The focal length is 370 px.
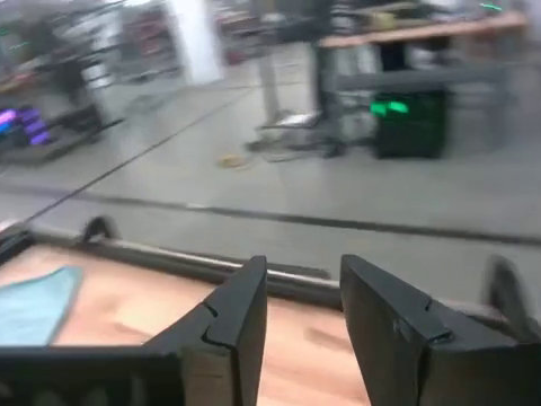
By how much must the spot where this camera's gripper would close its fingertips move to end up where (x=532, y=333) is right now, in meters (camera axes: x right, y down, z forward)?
(0.226, 0.098, 0.216)

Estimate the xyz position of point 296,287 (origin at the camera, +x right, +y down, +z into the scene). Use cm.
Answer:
(3.1, 10.0, 43.4)

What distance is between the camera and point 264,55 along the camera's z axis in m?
3.493

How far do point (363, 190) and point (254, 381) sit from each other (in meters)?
2.353

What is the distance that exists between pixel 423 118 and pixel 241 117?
2.213 metres

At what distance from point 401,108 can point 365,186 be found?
0.632m

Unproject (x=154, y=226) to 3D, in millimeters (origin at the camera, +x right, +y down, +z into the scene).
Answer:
(-752, 150, 2367)

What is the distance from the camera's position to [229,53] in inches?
226.09

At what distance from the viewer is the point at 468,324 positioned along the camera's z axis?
0.209 feet

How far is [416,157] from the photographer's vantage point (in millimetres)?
2632

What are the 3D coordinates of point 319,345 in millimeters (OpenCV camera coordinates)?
(50, 145, 369)

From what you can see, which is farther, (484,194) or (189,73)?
(189,73)

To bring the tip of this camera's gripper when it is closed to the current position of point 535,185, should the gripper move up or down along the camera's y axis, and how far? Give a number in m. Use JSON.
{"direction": "up", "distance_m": 0.117}

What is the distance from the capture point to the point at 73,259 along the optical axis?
23.13 inches

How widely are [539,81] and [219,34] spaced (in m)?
4.126

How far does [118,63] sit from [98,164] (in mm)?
2252

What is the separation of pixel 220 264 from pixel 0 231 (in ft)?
1.575

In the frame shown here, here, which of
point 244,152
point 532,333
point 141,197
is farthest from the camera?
point 244,152

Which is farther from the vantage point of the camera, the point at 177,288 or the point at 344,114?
the point at 344,114

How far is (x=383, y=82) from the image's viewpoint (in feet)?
8.250

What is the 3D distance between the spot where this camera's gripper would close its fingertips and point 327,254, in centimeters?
176.4

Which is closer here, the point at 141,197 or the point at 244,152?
the point at 141,197

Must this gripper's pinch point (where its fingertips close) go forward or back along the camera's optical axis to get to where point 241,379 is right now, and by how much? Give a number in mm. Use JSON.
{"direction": "back", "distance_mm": 46}

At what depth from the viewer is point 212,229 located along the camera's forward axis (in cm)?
221.4

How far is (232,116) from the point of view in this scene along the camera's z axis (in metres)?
4.296

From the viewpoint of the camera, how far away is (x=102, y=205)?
2.748m

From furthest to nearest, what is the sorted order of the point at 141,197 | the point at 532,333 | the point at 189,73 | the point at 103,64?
the point at 189,73 → the point at 103,64 → the point at 141,197 → the point at 532,333
